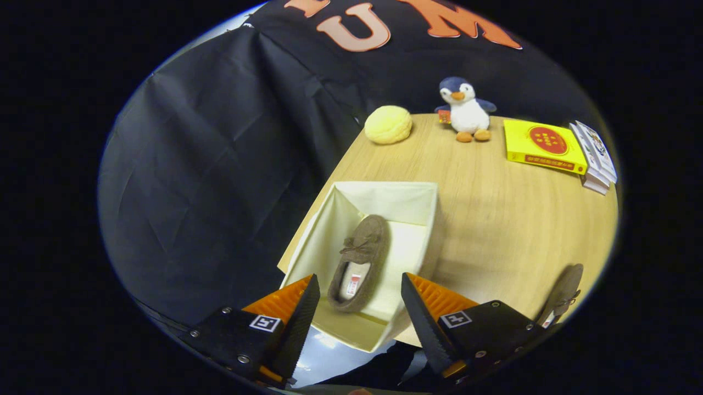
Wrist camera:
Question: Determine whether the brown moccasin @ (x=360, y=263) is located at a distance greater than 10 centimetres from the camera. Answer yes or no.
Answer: Yes

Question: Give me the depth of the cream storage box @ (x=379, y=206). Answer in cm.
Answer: Roughly 34.0 centimetres

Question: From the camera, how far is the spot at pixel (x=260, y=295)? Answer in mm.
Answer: Roughly 789 millimetres

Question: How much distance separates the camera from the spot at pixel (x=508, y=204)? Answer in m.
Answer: Roughly 0.294 metres

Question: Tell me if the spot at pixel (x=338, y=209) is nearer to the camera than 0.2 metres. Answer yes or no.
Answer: No

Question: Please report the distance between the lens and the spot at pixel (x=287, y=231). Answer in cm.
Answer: Roughly 93.9 centimetres

